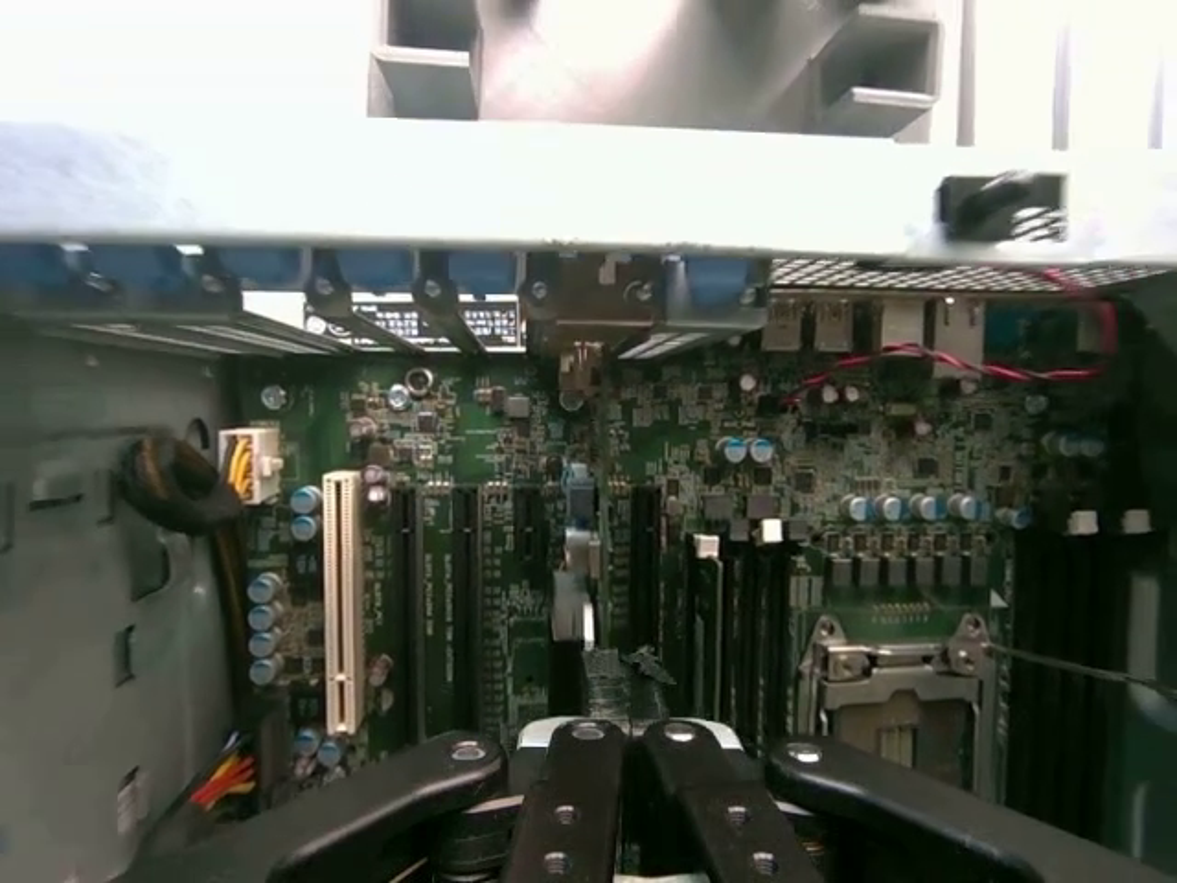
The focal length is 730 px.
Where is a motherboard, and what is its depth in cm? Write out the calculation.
Pixel: (782, 528)
Edges: (250, 559), (1010, 568)
Span in pixels = √((1010 - 250)² + (568 - 559)²) = 760 px
Actual span ≈ 27.2 cm
Depth = focal length · actual span / span in pixels = 730 · 27.2 / 760 = 26.1 cm
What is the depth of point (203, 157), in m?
0.095
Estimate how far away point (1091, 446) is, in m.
0.261
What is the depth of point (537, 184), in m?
0.098
